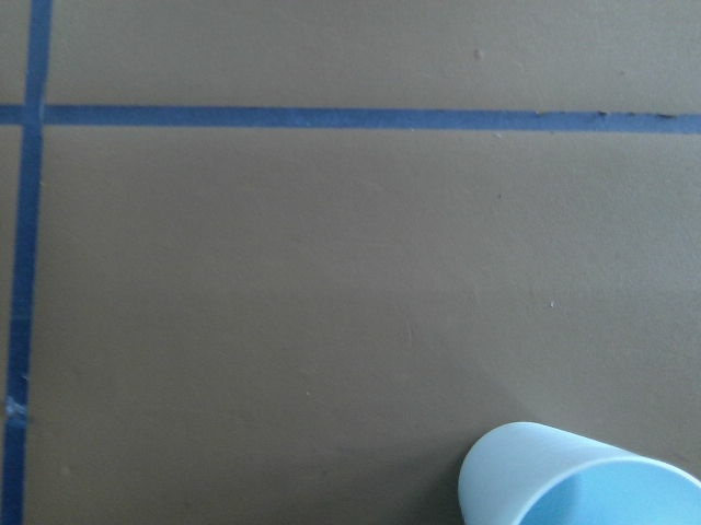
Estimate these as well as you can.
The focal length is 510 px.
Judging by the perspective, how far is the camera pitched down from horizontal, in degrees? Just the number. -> 84
